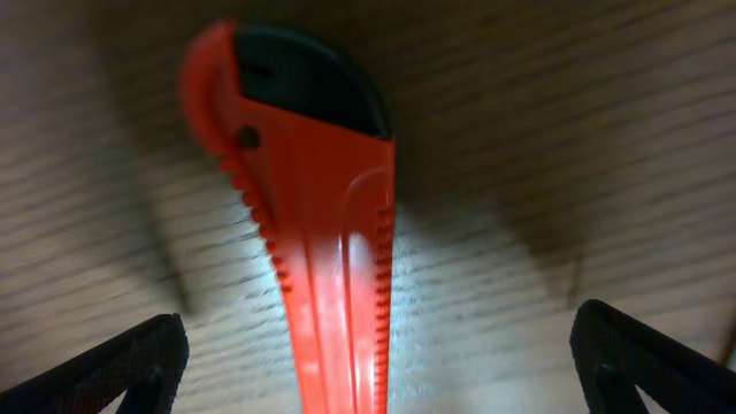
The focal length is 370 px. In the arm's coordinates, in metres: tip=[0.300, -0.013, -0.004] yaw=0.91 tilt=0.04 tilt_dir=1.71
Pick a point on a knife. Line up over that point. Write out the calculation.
Knife: pixel (322, 230)
Going straight down, the gripper lands at: (363, 342)
Error right in the image ≈ -0.009 m
Error up in the image ≈ 0.034 m
Image right, in the arm's axes = (cos(yaw), sin(yaw)) = (cos(0.91), sin(0.91)) = (0.614, 0.790)
Image up, in the arm's axes = (-sin(yaw), cos(yaw)) = (-0.790, 0.614)
Move = error right × image right + error up × image up = -0.009 × (0.614, 0.790) + 0.034 × (-0.790, 0.614) = (-0.032, 0.014) m
Target = tip + move = (0.300, -0.013) + (-0.032, 0.014) = (0.268, 0.001) m
Distance to move = √((-0.032)² + 0.014²) = 0.035 m
Lined up to begin with (within 0.02 m)? 0.035 ≥ 0.02, so no
